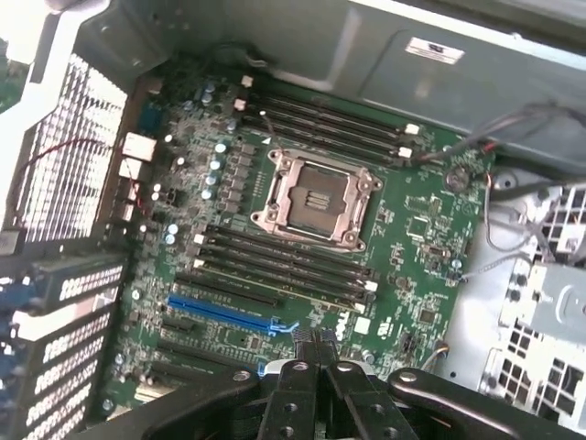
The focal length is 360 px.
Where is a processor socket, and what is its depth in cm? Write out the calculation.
Pixel: (318, 197)
Edges: (270, 188), (363, 214)
Apparent size = sqrt((363 - 270)^2 + (214 - 188)^2) = 97 px
Physical size ≈ 8.4 cm
Depth = focal length * physical size / apparent size = 360 * 8.4 / 97 = 31.2 cm
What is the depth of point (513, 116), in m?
0.23
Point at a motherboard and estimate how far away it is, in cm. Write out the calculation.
Pixel: (294, 217)
Edges: (137, 233), (455, 298)
Apparent size = sqrt((455 - 137)^2 + (298 - 233)^2) = 325 px
Physical size ≈ 28.9 cm
Depth = focal length * physical size / apparent size = 360 * 28.9 / 325 = 32.0 cm
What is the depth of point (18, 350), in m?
0.21
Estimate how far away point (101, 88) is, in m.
0.24
